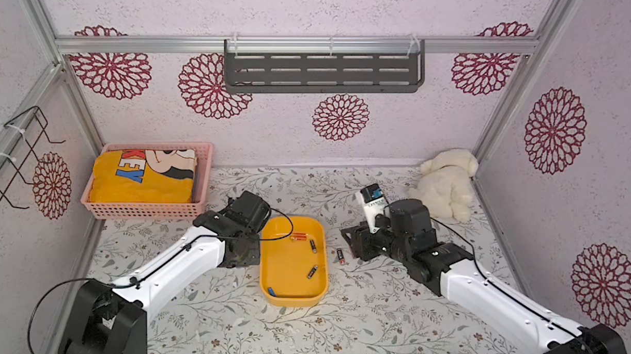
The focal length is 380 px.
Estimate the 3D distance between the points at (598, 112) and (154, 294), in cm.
94.4
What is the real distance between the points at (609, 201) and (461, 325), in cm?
39.9
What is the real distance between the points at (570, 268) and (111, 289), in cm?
97.1
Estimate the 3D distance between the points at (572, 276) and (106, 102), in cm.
126.3
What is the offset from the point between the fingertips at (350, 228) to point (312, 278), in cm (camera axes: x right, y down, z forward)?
-7.2, 13.8, 12.3
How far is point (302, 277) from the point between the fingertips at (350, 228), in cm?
21.0
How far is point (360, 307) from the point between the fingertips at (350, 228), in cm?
21.8
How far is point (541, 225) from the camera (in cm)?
98.1
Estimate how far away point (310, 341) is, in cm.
88.9
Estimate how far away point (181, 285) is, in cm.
54.6
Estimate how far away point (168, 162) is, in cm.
116.2
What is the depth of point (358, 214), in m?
1.128
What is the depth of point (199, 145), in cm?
120.2
